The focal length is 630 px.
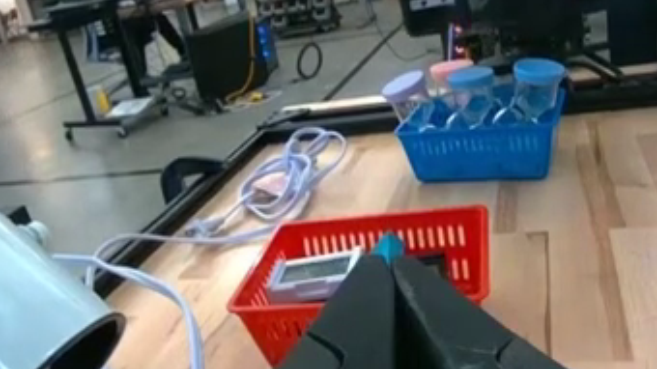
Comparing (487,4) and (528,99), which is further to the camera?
(528,99)

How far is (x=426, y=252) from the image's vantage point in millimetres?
433

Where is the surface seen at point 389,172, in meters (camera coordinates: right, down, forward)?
(0.065, -0.013, 0.671)

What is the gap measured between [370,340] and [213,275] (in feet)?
1.585

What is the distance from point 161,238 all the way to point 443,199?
26.9 cm

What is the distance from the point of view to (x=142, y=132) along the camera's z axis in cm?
426.4

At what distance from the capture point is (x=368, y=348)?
0.072 m

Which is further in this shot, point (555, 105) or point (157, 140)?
point (157, 140)

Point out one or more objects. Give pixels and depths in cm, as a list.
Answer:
- red basket (439,236): 43.6 cm
- blue basket (476,151): 58.9 cm

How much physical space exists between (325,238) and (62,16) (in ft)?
12.335

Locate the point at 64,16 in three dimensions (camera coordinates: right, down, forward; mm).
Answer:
(-1569, -1001, 3712)

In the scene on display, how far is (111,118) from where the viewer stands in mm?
4306

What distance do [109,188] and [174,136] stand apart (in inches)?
30.36

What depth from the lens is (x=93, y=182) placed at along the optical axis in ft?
11.552

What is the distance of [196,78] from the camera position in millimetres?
4326

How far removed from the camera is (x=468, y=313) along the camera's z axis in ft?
0.267

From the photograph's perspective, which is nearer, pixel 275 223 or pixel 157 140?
pixel 275 223

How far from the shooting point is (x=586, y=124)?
0.684m
